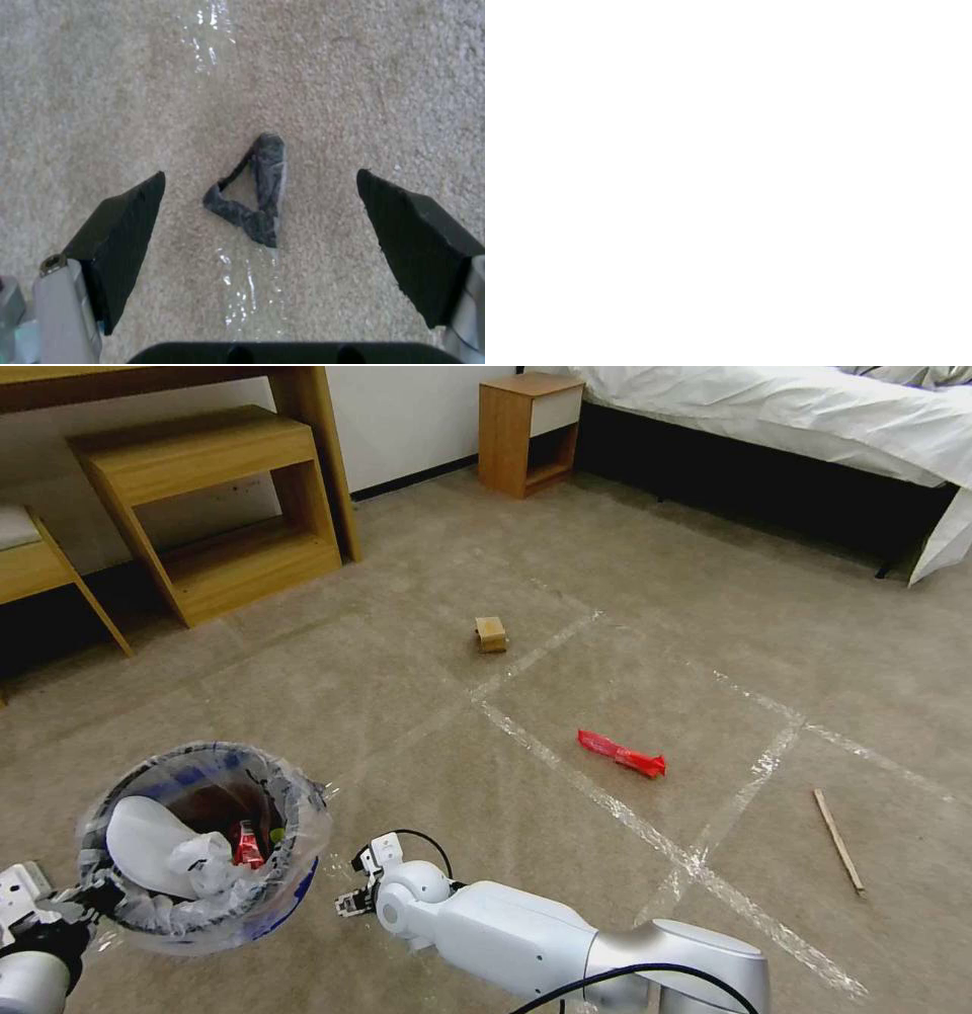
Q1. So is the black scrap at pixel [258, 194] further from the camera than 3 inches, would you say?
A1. Yes

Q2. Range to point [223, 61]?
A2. 7.6 inches

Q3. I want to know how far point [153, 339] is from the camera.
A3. 7.4 inches

